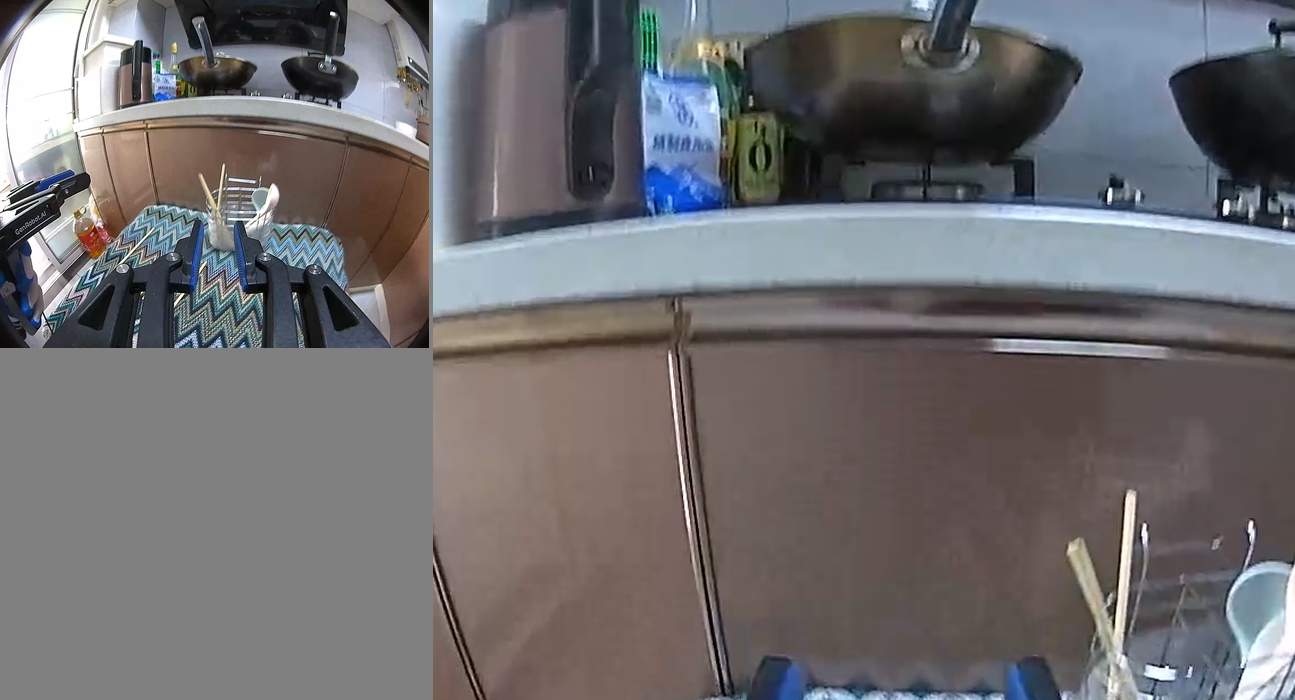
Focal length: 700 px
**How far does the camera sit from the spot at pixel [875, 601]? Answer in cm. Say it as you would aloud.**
Forty-six centimetres

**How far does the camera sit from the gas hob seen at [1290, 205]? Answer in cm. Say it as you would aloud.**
Sixty-eight centimetres

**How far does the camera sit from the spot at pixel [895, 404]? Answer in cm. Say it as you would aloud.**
Forty-three centimetres

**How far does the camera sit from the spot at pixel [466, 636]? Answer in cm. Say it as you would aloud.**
Fifty-two centimetres

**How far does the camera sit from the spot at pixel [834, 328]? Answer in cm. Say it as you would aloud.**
Forty-three centimetres

